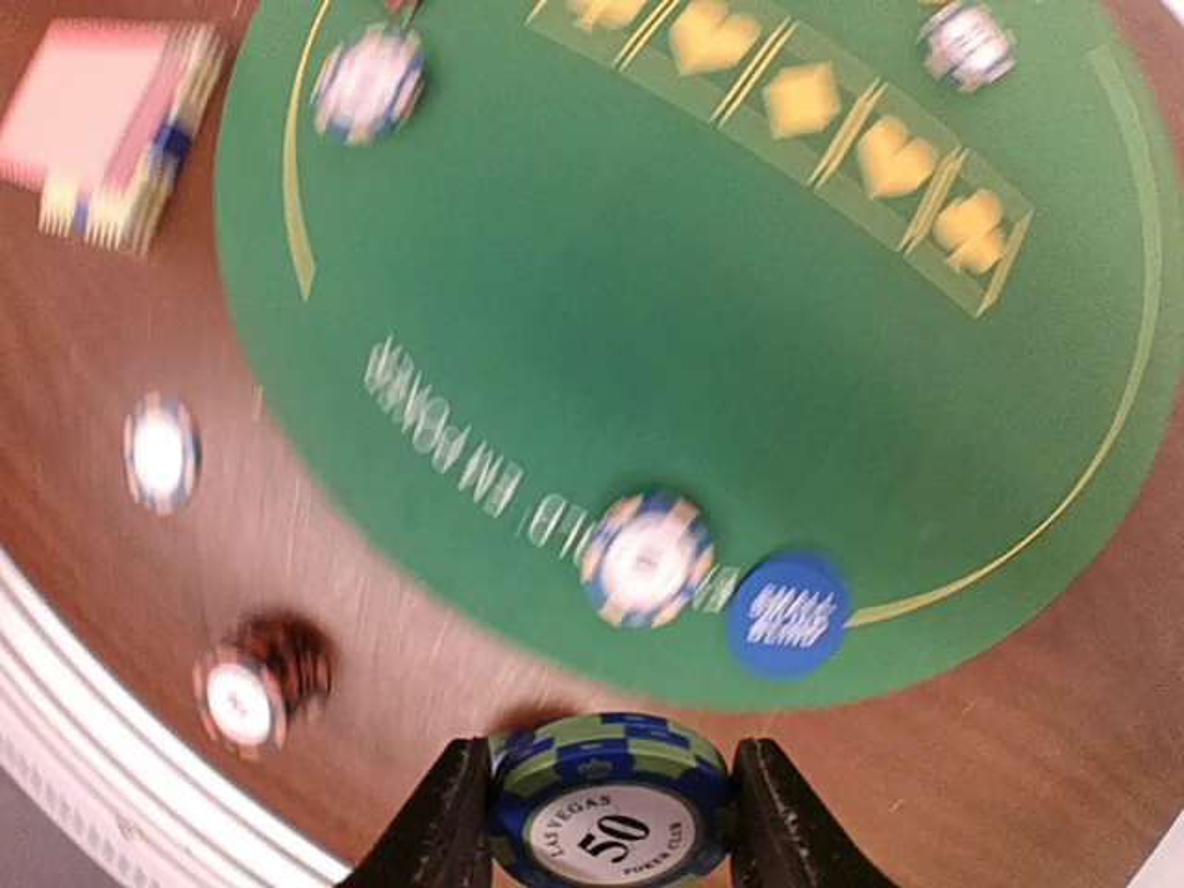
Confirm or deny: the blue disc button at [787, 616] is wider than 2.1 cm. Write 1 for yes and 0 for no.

1

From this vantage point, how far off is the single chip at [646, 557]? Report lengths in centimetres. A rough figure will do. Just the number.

20

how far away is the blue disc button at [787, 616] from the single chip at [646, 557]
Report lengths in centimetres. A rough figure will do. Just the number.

6

